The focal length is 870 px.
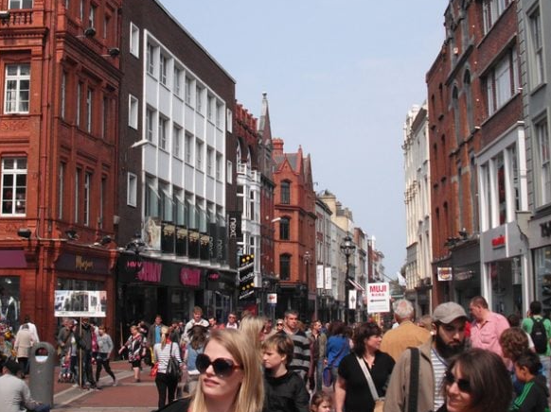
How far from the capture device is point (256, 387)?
12.9 feet

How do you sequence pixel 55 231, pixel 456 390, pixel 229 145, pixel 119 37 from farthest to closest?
pixel 229 145, pixel 119 37, pixel 55 231, pixel 456 390

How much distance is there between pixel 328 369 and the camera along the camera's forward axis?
19.3 metres

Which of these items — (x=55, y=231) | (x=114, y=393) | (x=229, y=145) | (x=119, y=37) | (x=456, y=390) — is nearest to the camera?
(x=456, y=390)

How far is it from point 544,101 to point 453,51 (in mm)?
13678

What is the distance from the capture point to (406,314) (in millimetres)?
9166

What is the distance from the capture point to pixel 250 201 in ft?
222

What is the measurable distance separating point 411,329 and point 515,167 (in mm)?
20880

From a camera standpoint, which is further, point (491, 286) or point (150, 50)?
point (150, 50)

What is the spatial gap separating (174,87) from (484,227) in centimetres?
2082

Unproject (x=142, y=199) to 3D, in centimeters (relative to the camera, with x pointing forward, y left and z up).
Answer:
(4166, 643, 30)

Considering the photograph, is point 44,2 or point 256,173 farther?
point 256,173

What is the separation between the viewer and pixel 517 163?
1105 inches

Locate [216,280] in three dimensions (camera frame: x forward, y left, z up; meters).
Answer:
(51.82, 3.54, -4.42)

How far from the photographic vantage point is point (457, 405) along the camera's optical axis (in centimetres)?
393

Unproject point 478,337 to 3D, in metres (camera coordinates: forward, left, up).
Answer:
(9.98, -2.30, -1.49)

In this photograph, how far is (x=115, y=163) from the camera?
38.2m

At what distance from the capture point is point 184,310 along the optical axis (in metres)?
48.0

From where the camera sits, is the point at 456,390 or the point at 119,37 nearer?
the point at 456,390

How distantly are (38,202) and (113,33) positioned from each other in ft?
33.6

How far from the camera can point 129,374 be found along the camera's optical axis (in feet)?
96.0

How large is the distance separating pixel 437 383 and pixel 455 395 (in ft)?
9.42

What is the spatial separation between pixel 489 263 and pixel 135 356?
13791 mm
